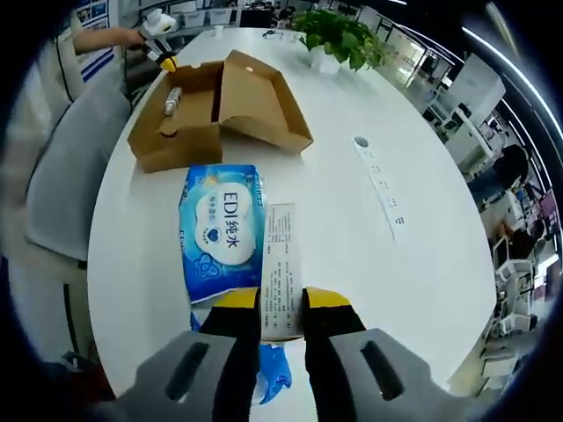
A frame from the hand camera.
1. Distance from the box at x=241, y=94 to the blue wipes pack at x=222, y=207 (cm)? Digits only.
23.4
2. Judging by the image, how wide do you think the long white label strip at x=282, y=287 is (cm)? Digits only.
2.4
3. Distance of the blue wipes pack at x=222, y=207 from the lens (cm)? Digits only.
22.9
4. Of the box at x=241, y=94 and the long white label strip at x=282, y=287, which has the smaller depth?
long white label strip
